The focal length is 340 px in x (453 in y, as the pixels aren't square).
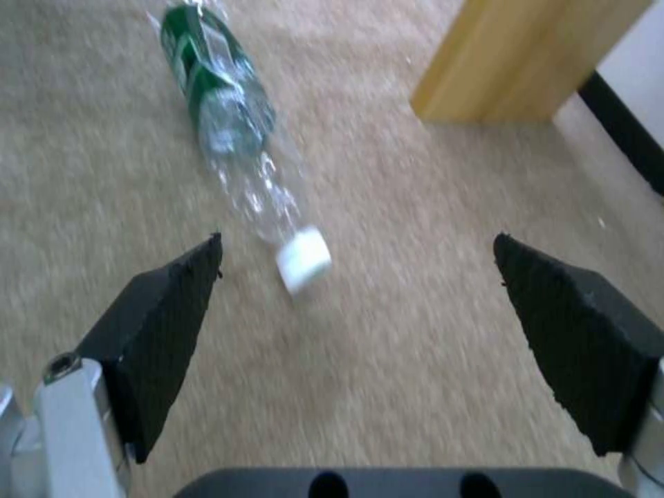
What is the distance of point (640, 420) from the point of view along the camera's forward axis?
74mm

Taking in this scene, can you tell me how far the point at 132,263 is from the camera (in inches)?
7.45

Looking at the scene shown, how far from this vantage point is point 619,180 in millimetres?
583

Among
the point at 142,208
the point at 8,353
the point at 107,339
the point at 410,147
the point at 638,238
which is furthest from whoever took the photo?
the point at 638,238

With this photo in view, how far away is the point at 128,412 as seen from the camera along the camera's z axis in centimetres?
7.0

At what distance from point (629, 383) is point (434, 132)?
351 millimetres

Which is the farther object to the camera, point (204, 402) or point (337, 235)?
point (337, 235)

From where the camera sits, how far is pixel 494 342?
0.908 feet

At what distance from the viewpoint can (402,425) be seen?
21.2cm

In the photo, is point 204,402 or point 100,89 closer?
point 204,402

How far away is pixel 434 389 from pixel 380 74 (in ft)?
0.936

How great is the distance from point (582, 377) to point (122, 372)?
0.356 ft

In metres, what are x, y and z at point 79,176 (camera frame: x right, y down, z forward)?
(-0.149, -0.032, 0.196)

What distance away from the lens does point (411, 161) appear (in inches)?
13.66

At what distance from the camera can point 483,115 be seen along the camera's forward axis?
460 mm

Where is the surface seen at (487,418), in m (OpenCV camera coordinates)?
(0.112, 0.092, 0.240)

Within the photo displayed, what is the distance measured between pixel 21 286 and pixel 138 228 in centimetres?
5.6

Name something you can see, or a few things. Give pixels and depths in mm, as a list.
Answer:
- bottle (228, 124): 216 mm
